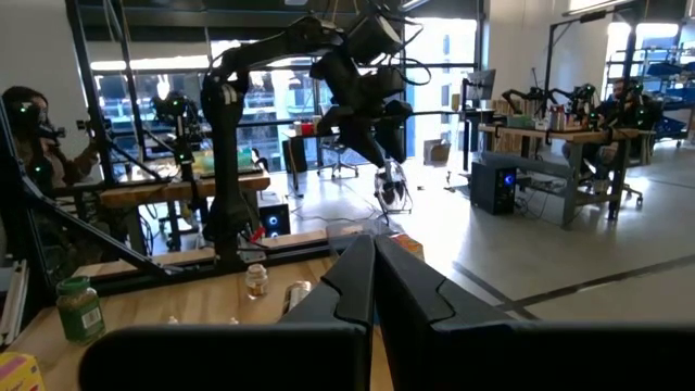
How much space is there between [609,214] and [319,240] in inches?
140.00

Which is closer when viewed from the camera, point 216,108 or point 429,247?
point 216,108

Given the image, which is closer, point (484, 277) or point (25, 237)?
point (25, 237)

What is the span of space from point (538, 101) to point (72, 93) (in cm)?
435.8

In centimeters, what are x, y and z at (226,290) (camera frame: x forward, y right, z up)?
(73.6, -25.0, -20.0)

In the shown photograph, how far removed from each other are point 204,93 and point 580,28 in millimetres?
4104

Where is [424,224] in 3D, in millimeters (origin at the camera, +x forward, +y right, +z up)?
(3353, 737, -280)

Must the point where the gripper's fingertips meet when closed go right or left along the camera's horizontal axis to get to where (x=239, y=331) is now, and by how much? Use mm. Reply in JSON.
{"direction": "left", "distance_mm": 21}

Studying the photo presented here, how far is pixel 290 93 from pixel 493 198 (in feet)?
8.446

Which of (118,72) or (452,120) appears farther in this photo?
(452,120)

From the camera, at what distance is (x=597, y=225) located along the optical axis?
3161 millimetres

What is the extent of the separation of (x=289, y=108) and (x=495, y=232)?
270.3 cm

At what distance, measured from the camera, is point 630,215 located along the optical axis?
3.362 metres

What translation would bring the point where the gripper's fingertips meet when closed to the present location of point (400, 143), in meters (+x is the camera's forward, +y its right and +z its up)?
(0.475, 0.078, 0.102)

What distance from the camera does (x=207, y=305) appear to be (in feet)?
2.244

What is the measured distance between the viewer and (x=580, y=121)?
125.17 inches

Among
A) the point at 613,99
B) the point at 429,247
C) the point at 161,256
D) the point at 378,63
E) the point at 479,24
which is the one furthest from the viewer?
the point at 479,24

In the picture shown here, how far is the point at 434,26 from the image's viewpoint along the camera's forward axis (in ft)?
14.649

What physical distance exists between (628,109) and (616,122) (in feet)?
0.528

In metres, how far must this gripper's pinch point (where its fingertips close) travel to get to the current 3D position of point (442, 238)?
3.050

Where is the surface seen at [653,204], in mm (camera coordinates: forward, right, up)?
(3594, 3155, -104)

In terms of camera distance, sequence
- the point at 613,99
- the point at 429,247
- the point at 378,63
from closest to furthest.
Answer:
the point at 378,63
the point at 429,247
the point at 613,99

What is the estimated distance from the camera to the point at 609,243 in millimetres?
2782

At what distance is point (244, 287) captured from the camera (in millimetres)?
749

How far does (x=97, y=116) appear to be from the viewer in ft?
5.353

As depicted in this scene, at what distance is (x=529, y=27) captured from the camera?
144.75 inches

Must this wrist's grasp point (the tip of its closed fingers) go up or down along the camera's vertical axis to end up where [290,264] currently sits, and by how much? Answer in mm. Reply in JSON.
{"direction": "down", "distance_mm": 148}
